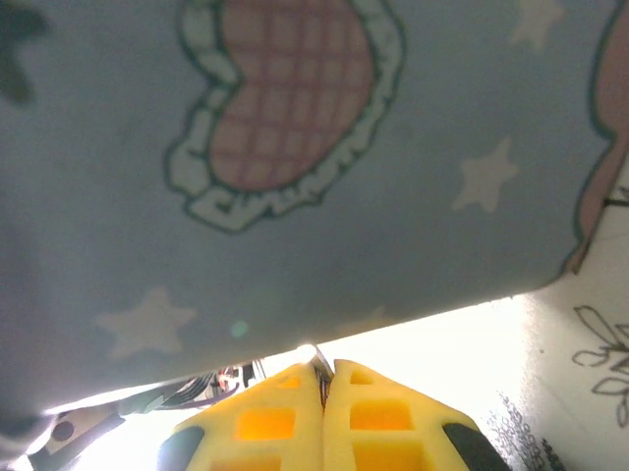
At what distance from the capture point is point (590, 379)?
4.8 centimetres

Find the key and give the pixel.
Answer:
(315, 355)

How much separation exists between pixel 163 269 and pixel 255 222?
1.2 cm

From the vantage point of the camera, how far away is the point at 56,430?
0.130 m

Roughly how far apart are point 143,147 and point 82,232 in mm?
12

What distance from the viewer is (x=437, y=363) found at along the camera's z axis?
0.261ft

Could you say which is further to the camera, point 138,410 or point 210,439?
point 138,410

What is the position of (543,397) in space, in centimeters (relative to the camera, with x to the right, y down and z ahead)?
(3.3, 2.4, 5.5)

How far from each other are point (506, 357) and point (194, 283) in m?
0.050

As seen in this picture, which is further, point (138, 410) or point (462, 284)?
point (138, 410)

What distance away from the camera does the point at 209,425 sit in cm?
6.5

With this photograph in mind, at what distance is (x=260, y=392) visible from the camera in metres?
0.075

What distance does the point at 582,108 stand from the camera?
0.129 feet

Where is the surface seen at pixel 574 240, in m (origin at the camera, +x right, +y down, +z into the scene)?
(0.031, 0.001, 0.046)

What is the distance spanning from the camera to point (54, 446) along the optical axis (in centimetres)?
12.7

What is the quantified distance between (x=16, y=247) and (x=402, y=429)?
2.57 inches

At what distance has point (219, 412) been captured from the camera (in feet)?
0.226

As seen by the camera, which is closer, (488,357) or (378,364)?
(488,357)
